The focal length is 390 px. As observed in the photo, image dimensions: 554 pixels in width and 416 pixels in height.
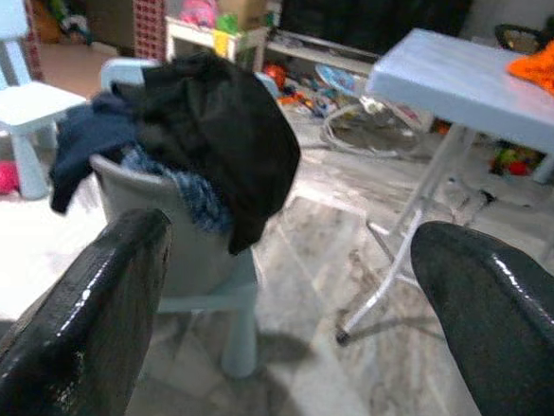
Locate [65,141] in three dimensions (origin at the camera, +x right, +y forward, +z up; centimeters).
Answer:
(-33.3, 59.6, 10.5)

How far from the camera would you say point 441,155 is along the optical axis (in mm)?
937

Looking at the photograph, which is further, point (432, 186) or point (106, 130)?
point (432, 186)

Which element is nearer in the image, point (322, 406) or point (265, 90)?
point (265, 90)

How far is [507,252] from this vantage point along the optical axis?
0.250ft

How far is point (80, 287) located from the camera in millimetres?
63

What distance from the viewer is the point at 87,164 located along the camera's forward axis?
0.58 metres

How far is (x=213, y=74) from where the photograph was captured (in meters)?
0.60

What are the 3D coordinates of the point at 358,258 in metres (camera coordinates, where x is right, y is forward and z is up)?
(0.295, 1.402, -0.182)

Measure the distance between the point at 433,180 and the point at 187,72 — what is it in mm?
754

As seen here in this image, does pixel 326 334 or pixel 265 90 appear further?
pixel 326 334

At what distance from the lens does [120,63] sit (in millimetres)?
781

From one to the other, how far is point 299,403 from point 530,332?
971 mm

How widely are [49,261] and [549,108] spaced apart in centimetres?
128.4

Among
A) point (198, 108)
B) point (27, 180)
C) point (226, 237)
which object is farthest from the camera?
point (27, 180)

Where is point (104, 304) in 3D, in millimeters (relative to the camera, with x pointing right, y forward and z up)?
(-29, 63, -16)

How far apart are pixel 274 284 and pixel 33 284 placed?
2.274 ft

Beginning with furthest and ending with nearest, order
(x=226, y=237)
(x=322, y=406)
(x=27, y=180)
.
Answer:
(x=27, y=180)
(x=322, y=406)
(x=226, y=237)

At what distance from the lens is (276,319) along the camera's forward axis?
43.77 inches

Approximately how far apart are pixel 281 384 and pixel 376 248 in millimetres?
688

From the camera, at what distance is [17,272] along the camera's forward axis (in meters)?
1.08

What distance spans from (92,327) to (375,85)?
65.4 centimetres

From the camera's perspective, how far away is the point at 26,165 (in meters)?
1.29
